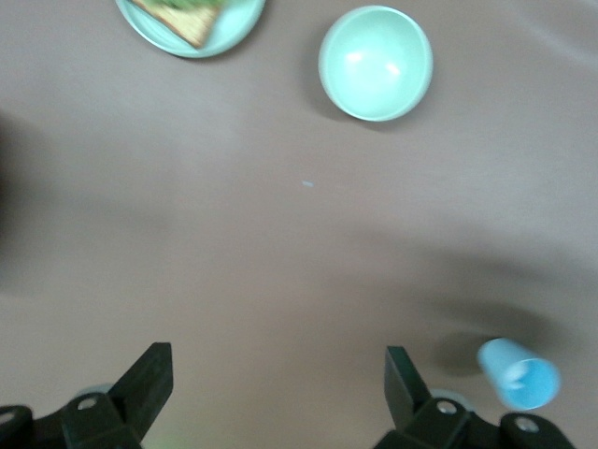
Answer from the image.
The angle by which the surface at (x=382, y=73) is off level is 8 degrees.
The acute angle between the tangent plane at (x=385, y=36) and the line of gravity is 57 degrees.
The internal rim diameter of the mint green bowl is 13 cm.
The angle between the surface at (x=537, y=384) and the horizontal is 62 degrees.
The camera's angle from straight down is 9 degrees.
